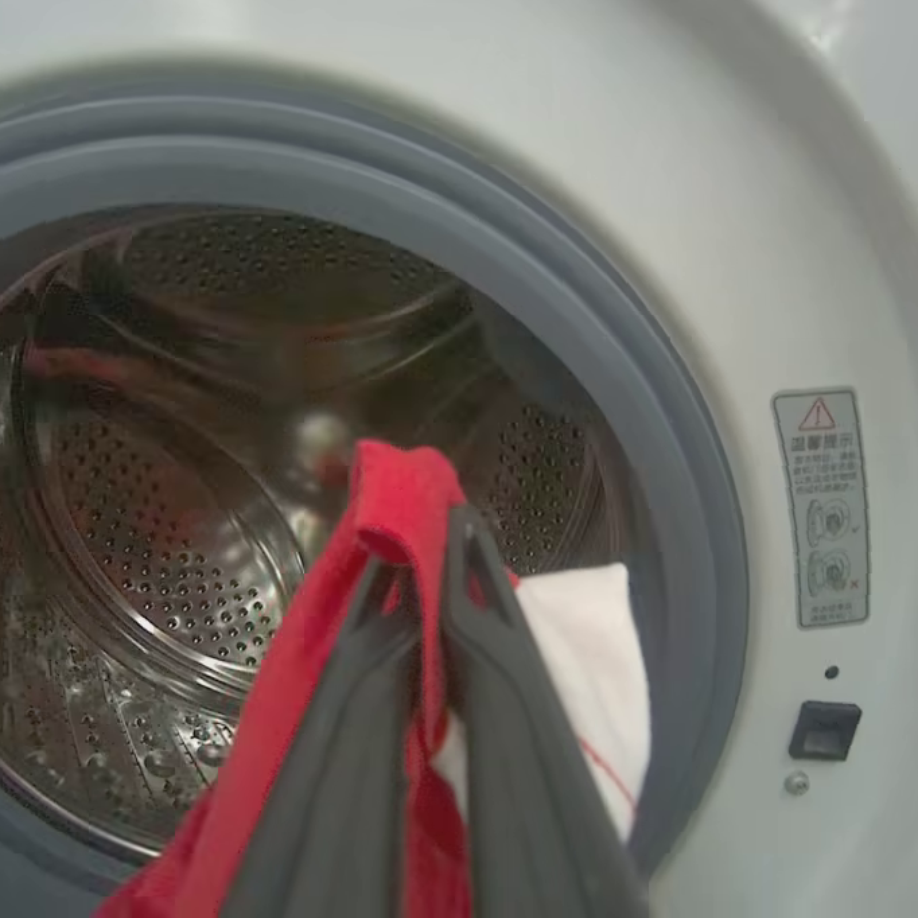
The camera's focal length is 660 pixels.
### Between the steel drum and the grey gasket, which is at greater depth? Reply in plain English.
Looks like the steel drum.

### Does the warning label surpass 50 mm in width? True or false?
false

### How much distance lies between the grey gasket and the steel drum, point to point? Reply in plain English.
It comes to 465 mm.

